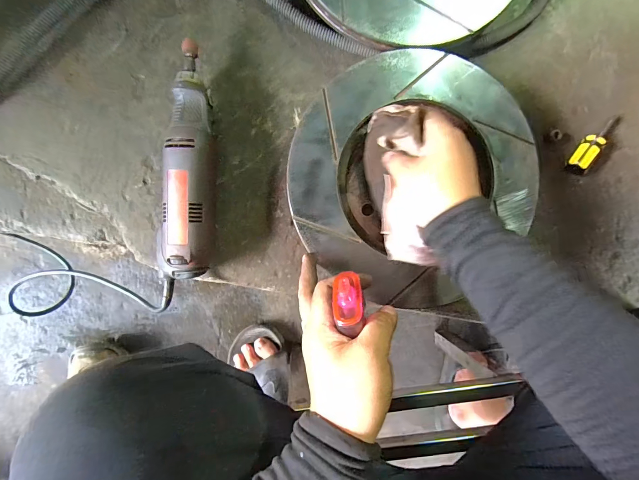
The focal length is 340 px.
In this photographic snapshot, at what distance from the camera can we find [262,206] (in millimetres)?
368

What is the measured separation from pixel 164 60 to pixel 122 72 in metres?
0.044

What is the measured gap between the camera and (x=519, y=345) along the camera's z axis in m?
0.236

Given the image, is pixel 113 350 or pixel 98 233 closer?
pixel 98 233

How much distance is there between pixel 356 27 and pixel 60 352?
66.3 cm

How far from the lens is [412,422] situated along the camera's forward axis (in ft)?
2.036

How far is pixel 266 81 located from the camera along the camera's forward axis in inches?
14.42

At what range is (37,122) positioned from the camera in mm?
340

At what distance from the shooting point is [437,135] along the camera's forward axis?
0.275m

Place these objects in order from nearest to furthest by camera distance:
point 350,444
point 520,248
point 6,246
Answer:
1. point 350,444
2. point 520,248
3. point 6,246

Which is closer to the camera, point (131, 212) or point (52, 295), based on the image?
point (131, 212)

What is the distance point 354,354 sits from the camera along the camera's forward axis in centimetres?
22.3

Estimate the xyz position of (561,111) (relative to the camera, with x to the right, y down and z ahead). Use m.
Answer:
(0.284, -0.150, 0.393)

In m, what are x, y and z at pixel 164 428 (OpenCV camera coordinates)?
(-0.112, 0.136, 0.242)

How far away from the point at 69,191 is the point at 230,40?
0.232 meters

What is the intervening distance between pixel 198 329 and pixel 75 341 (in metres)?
0.205

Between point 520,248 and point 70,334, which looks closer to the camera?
point 520,248

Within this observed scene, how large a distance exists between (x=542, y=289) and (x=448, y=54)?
0.242 metres

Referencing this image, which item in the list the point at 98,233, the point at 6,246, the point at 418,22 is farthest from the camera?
the point at 6,246

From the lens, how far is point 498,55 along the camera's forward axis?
39.3 cm

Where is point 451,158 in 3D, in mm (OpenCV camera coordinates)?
(107, -66, 270)

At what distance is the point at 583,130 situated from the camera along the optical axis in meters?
0.391

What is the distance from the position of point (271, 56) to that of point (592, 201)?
40.9cm
